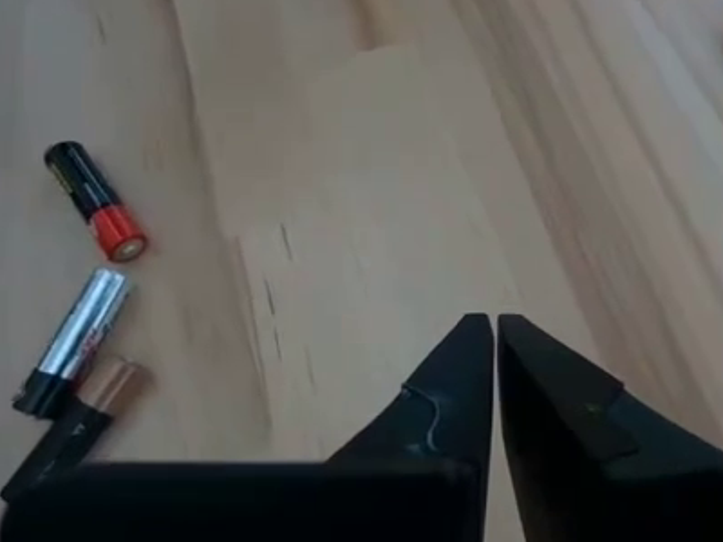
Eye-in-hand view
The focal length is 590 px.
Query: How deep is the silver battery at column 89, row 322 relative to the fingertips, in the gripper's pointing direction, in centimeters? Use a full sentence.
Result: The remaining forward travel before the fingers are even with the silver battery at column 89, row 322 is 7.0 centimeters.
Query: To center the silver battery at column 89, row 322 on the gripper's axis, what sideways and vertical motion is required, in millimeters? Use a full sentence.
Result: Aligning the claw with the silver battery at column 89, row 322 in gripper coordinates takes 121 millimeters to the left and 36 millimeters down.
